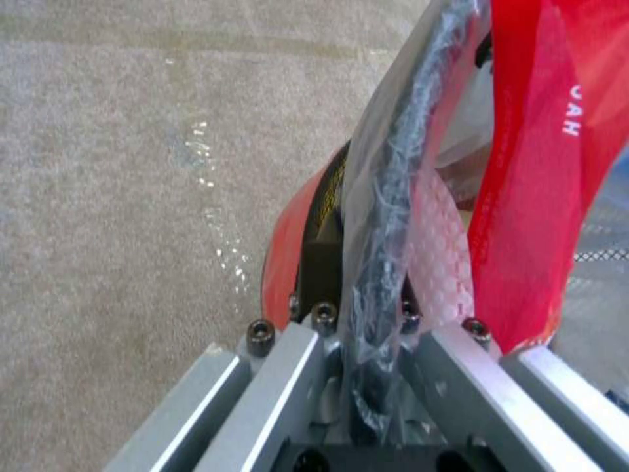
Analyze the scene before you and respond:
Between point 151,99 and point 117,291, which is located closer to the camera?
point 117,291

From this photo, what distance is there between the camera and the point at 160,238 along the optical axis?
1.478ft

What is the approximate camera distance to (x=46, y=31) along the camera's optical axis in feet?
1.679

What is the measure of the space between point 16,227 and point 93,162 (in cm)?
11.0

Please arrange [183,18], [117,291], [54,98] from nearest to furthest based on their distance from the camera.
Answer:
[117,291], [54,98], [183,18]

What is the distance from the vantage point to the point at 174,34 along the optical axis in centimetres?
62.0

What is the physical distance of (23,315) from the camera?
0.355m

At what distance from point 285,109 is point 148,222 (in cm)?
32.2

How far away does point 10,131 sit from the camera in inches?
16.88

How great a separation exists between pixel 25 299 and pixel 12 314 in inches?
0.62

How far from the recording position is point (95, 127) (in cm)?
47.9

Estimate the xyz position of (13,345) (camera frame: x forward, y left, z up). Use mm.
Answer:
(341, 328, -92)

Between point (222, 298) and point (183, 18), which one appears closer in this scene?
point (222, 298)

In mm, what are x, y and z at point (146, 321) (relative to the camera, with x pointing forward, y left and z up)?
(401, 215, -84)

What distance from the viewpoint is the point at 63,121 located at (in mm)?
462

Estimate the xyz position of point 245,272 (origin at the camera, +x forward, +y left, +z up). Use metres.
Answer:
(0.480, 0.106, -0.044)

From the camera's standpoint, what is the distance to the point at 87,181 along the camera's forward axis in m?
0.441

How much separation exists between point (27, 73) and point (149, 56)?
17.5 cm

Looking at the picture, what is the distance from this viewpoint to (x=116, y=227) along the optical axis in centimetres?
43.2

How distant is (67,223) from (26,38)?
10.44 inches

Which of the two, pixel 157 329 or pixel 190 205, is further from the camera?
pixel 190 205

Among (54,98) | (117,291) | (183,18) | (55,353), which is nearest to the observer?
(55,353)

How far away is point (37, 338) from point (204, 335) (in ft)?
0.583
